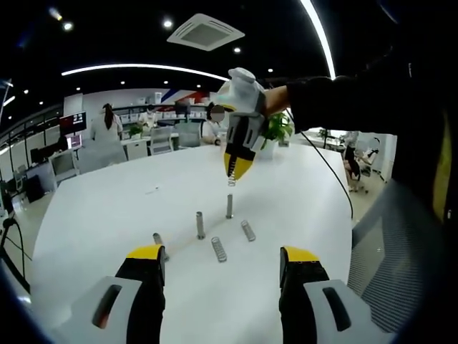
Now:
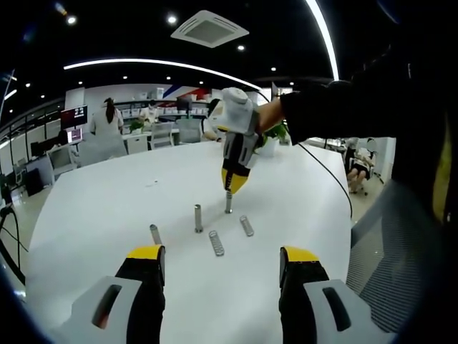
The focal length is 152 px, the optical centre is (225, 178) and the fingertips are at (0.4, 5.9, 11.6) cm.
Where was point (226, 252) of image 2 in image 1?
[228, 257]
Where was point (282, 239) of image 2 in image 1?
[283, 241]
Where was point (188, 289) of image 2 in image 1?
[191, 295]
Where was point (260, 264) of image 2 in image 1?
[261, 268]
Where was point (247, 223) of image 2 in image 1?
[248, 228]
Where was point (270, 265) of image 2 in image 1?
[272, 268]
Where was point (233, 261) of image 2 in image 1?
[235, 266]
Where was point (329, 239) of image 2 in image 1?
[330, 241]
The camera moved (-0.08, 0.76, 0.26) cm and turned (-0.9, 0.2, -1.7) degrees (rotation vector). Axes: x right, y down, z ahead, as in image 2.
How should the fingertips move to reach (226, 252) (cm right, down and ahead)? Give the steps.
Match in image 1: (228, 257)
Lens distortion: small
Without the rotation = (228, 257) rotated by (0.9, -0.2, 1.7) degrees = (225, 254)
Shift in y = 254 - 252 = 2 px, too small to triangulate
Depth ≈ 23.4 cm
Right of the camera ≈ 0.1 cm
Down from the camera ≈ 12.3 cm
From the fingertips = (right, down, depth) - fingertips = (0.1, 12.3, 23.4) - (0.4, 5.9, 11.6) = (-0.3, 6.4, 11.8) cm
If I closed now, would that point be between the fingertips? no
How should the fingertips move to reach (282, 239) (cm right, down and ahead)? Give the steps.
Match in image 1: (283, 241)
Lens distortion: too large to triangulate
Depth ≈ 26.1 cm
Right of the camera ≈ 11.0 cm
Down from the camera ≈ 11.6 cm
From the fingertips = (right, down, depth) - fingertips = (11.0, 11.6, 26.1) - (0.4, 5.9, 11.6) = (10.6, 5.7, 14.5) cm
If I closed now, would that point be between the fingertips? no
